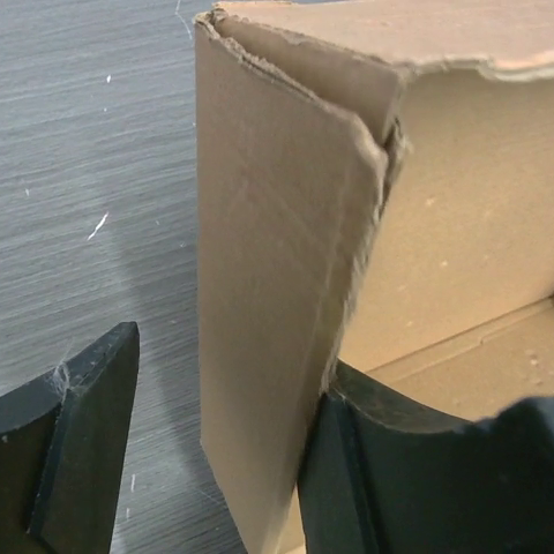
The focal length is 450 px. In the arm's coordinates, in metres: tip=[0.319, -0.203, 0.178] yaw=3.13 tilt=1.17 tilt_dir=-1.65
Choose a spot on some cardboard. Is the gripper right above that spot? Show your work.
Cardboard: pixel (389, 161)
Going straight down, the gripper lands at: (201, 334)
Offset right in the picture ~ 0.015 m
Offset up in the picture ~ 0.012 m
Picture right, in the arm's axes = (cos(yaw), sin(yaw)) = (cos(3.13), sin(3.13)) = (-1.000, 0.012)
Picture up, in the arm's axes = (-sin(yaw), cos(yaw)) = (-0.012, -1.000)
Move = offset right * picture right + offset up * picture up = 0.015 * (-1.000, 0.012) + 0.012 * (-0.012, -1.000) = (-0.015, -0.012) m
New position = tip + move = (0.319, -0.203) + (-0.015, -0.012) = (0.304, -0.215) m
Length of the move = sqrt((-0.015)**2 + (-0.012)**2) = 0.019 m
Lined up (within 0.02 m)? 0.019 < 0.02, so yes
